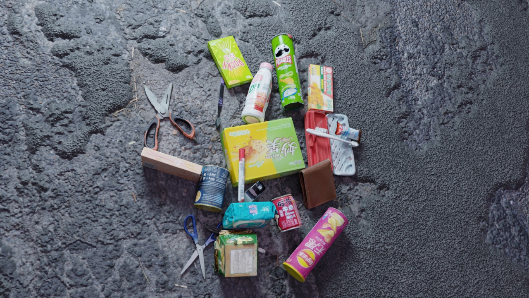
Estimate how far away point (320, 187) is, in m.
1.069
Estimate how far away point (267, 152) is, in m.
1.044
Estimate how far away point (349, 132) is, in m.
1.150
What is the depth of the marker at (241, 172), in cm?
100.0
